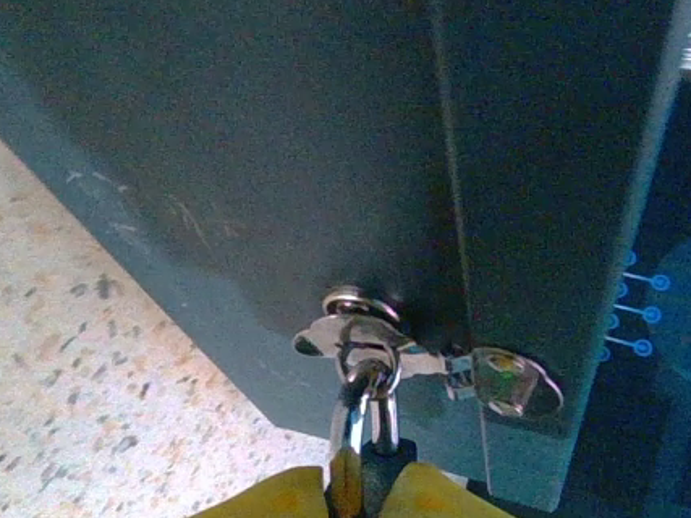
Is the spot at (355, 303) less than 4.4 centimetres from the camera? No.
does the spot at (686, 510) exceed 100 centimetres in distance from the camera No.
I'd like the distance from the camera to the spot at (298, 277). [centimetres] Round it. 9 centimetres.
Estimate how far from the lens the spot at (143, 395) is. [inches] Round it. 5 inches.
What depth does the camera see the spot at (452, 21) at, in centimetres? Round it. 5 centimetres.
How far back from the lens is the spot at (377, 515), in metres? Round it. 0.07 metres.
